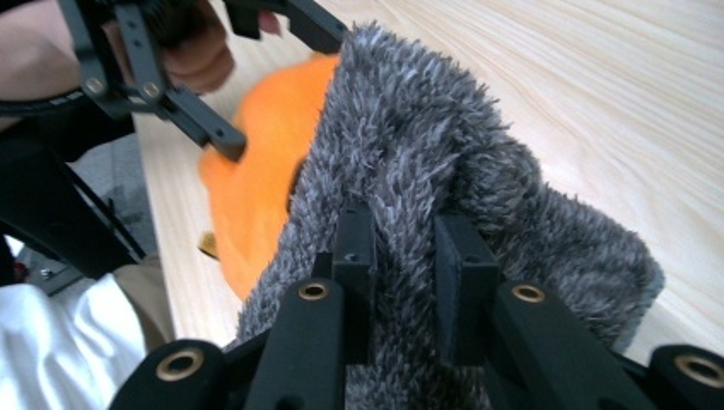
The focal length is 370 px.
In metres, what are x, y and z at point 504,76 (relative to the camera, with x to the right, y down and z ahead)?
(0.100, -0.090, 0.260)

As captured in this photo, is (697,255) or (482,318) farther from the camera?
(697,255)

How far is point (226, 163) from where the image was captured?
0.158 metres

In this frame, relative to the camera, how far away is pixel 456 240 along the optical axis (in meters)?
0.078

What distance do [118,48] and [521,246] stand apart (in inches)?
7.64

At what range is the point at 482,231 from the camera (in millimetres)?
96

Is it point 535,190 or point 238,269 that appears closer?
point 535,190

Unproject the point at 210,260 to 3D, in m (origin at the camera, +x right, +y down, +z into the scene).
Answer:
(-0.095, 0.035, 0.234)

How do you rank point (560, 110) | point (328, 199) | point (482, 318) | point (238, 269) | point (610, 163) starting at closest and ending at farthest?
point (482, 318) < point (328, 199) < point (238, 269) < point (610, 163) < point (560, 110)

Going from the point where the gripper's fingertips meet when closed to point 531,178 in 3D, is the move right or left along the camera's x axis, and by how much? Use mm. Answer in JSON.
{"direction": "right", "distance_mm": 37}

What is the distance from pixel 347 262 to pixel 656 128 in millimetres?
221

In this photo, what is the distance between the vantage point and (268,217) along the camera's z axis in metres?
0.131

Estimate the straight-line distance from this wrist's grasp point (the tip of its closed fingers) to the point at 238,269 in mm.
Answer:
71

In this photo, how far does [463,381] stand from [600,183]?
15.7cm

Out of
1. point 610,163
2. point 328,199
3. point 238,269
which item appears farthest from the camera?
point 610,163

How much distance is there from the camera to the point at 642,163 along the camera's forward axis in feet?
0.641

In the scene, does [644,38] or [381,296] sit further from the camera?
[644,38]

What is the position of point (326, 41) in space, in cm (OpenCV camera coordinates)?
(-1.7, -8.0, 18.3)

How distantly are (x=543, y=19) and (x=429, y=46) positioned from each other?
0.088 metres

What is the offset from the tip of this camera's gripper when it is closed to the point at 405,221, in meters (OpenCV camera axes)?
(0.001, -0.003, -0.025)

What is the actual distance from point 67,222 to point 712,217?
0.553 m

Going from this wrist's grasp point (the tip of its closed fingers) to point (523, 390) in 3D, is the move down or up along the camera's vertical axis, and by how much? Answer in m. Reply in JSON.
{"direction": "down", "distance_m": 0.023}

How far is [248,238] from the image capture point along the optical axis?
139 mm

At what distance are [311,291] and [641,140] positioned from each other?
0.218 m

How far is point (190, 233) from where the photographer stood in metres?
0.253

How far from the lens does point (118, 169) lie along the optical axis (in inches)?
60.06

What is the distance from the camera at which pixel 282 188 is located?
0.135 meters
